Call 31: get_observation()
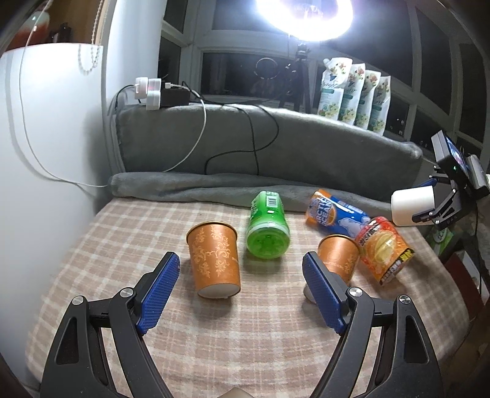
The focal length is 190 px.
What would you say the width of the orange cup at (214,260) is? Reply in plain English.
Just about 58 mm.
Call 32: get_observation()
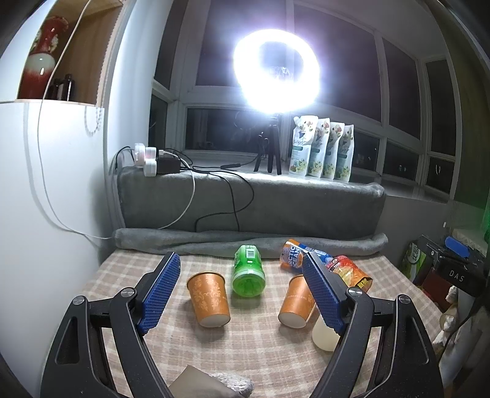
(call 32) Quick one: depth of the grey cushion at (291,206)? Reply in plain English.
Approximately 495 mm.
